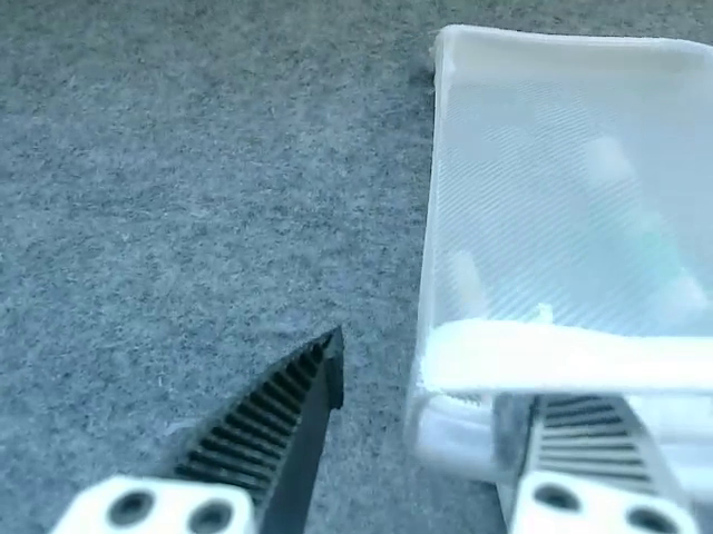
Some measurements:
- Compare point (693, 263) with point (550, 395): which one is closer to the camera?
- Point (550, 395) is in front.
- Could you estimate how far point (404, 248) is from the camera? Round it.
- Its depth is about 22 cm.
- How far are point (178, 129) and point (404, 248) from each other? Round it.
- Straight line: 14 cm.
